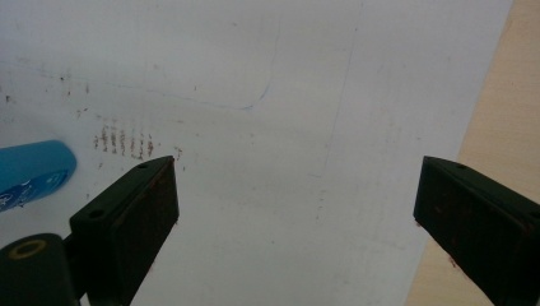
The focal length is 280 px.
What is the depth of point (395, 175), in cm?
28.3
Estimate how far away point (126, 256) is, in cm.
6.4
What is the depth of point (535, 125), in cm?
26.3
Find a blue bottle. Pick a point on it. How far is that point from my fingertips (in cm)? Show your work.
Where the fingertips would meet: pixel (291, 174), depth ≈ 11.2 cm
Blue bottle: pixel (38, 163), depth ≈ 29.1 cm
Forward = object depth - fingertip depth = 29.1 - 11.2 = 17.9 cm
Right of the fingertips ≈ -25.3 cm
Down from the fingertips ≈ 0.2 cm
Straight-line distance = √(forward² + right² + down²) = √(17.9² + (-25.3)² + 0.2²) = 31.0 cm
